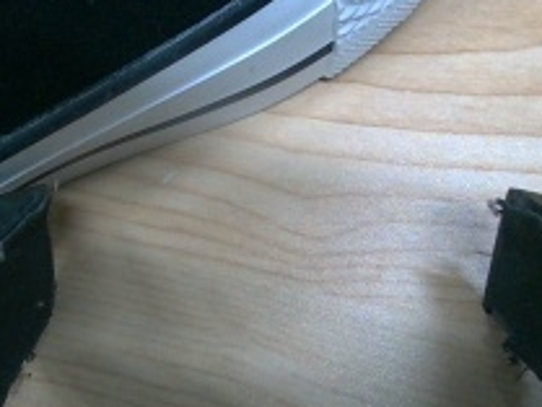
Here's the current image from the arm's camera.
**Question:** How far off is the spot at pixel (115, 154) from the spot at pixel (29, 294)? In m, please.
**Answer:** Looks like 0.037 m.

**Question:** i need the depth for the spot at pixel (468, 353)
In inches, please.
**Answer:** 4.2 in or so.

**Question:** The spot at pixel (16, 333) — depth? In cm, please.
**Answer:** 7.5 cm or so.

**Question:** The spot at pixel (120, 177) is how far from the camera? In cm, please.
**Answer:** It's about 11.5 cm away.

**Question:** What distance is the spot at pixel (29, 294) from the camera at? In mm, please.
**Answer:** I'd estimate 79 mm.

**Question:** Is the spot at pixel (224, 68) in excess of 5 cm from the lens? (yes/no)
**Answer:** yes

